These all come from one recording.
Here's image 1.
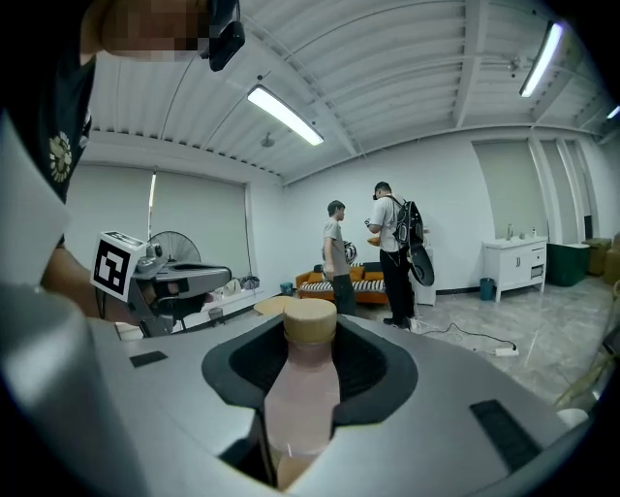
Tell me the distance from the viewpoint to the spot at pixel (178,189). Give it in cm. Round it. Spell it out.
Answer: one hundred ninety-five centimetres
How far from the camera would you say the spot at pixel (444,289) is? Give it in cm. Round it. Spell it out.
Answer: one hundred ninety-one centimetres
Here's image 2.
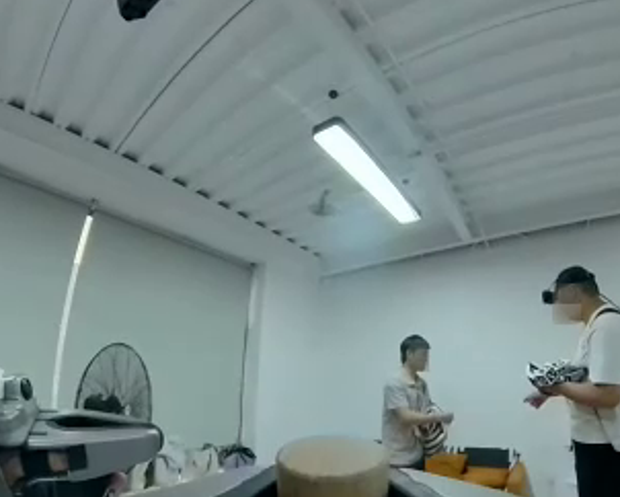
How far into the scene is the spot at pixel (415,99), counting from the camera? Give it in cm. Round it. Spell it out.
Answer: one hundred ninety-two centimetres
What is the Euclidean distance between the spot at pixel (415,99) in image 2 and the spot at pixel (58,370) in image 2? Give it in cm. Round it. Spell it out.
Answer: three hundred seventeen centimetres
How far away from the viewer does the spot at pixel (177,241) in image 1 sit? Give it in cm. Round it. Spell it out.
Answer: one hundred forty-three centimetres
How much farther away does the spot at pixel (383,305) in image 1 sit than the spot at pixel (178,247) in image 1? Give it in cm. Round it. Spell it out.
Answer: seventy-two centimetres
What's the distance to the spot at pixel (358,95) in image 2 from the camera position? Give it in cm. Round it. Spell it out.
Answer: one hundred ninety-five centimetres
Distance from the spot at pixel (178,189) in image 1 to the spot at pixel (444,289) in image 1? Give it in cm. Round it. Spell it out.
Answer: four hundred eighty-five centimetres
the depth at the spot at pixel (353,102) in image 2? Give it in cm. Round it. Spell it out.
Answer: one hundred ninety-nine centimetres
